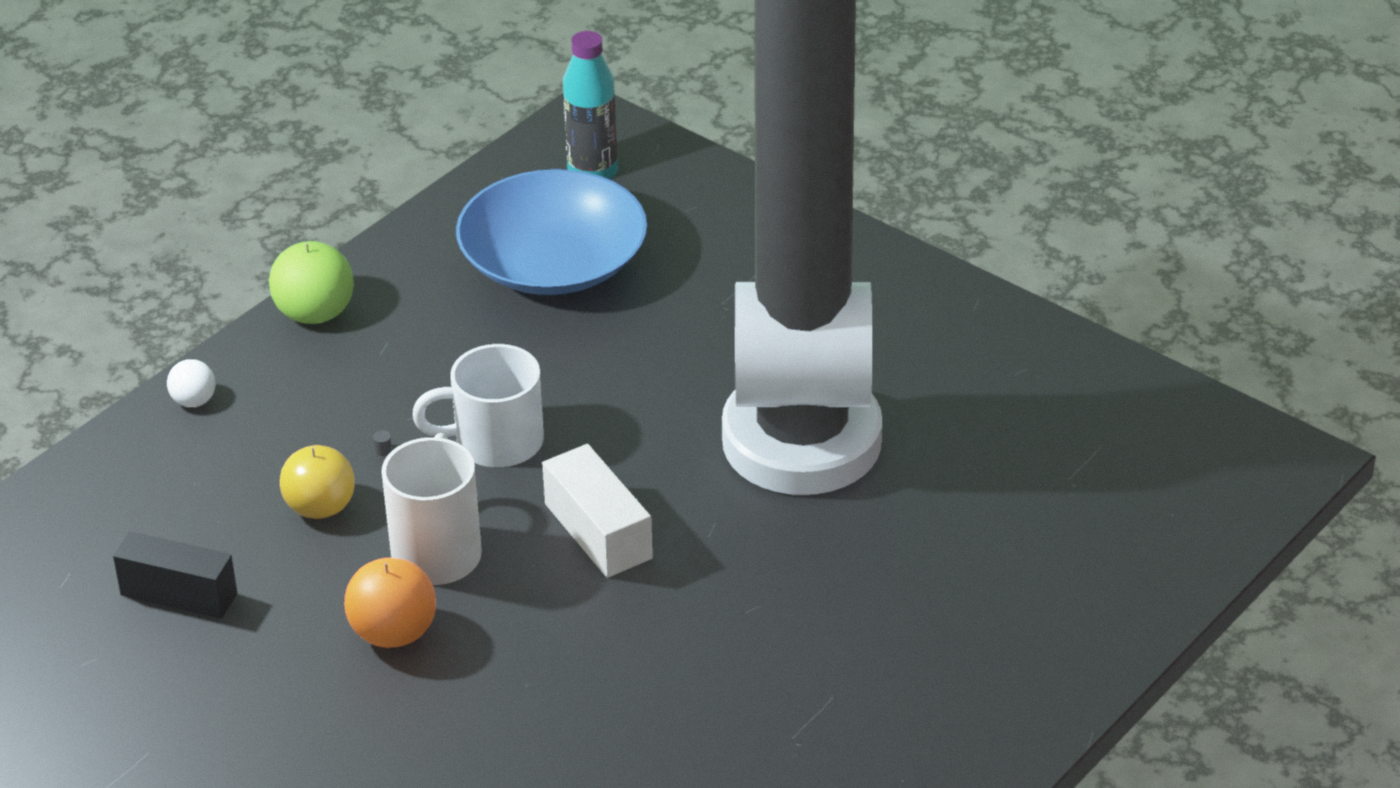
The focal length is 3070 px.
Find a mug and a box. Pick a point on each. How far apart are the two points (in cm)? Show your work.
Mug: at (491, 405), depth ≈ 267.5 cm
Box: at (597, 510), depth ≈ 260.4 cm
Gap in the image plane ≈ 13.0 cm
Depth gap = 267.5 − 260.4 = 7.1 cm
Total distance = √(gap in the image plane² + depth gap²) = √(13.0² + 7.1²) = 14.8 cm
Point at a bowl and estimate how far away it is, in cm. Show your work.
Location: (551, 230)
Edges: (457, 239), (646, 224)
Span in pixels = √((646 − 457)² + (239 − 224)²) = 190 px
Real span ≈ 18.1 cm
Depth = focal length × real span ÷ span in pixels = 3070 × 18.1 ÷ 190 = 292.5 cm
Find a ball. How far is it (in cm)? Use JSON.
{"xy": [191, 383], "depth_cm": 276.0}
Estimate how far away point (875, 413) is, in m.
2.717
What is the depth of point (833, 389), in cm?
262.7
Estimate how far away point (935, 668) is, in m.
2.529
